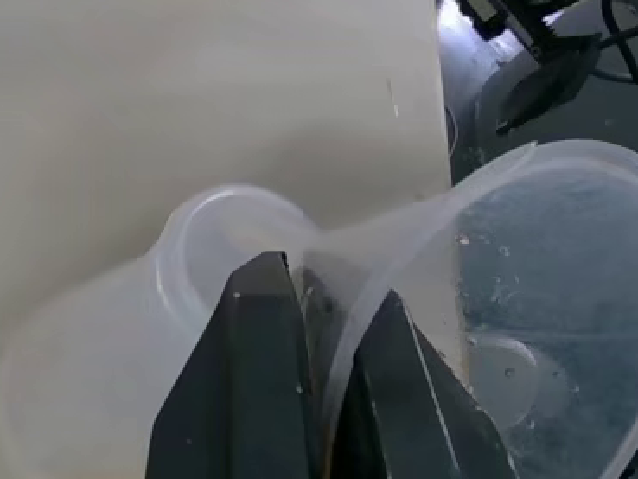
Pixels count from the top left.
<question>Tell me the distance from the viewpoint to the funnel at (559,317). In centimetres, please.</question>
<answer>approximately 12.3 centimetres</answer>
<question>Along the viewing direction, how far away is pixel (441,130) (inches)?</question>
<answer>approximately 17.1 inches</answer>
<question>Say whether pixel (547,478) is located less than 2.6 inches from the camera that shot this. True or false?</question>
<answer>false</answer>
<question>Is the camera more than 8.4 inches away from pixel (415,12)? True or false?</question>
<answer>true</answer>
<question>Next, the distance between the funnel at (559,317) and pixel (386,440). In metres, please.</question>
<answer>approximately 0.071 metres</answer>
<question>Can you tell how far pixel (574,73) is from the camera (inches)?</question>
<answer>approximately 12.7 inches</answer>
